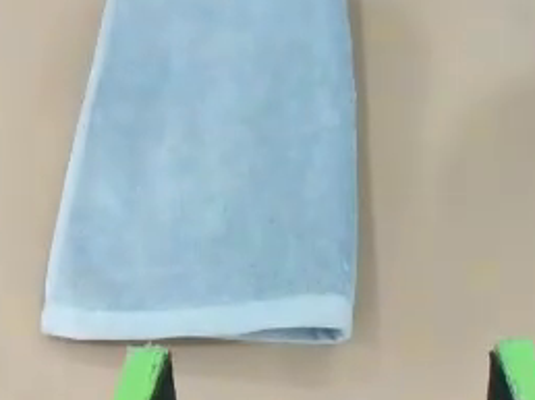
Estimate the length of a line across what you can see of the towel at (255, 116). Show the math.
True size ≈ 17.7 cm
Edges: (81, 115), (353, 118)
Size in pixels = √((353 − 81)² + (118 − 115)²) = 272 px
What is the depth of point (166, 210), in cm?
43.9
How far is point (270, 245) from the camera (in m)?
0.430
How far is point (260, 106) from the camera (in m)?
0.483
